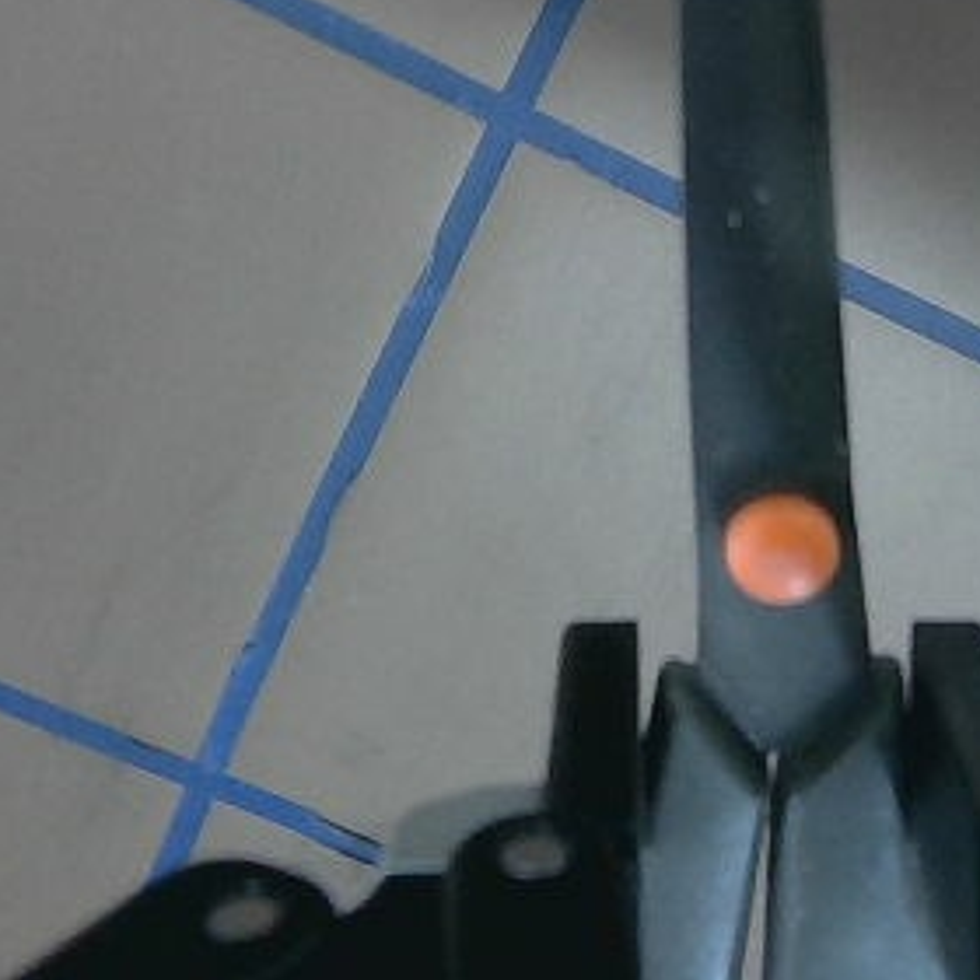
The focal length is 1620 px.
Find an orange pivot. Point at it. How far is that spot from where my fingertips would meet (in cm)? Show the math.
Where the fingertips would meet: pixel (771, 841), depth ≈ 16.0 cm
Orange pivot: pixel (782, 537), depth ≈ 14.0 cm
Forward = object depth − fingertip depth = 14.0 − 16.0 = -2.0 cm
Right of the fingertips ≈ -0.1 cm
Down from the fingertips ≈ -3.4 cm
Total distance = √(forward² + right² + down²) = √((-2.0)² + (-0.1)² + (-3.4)²) = 3.9 cm
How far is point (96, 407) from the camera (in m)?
0.485
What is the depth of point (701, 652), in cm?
14.8
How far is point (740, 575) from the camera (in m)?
0.142
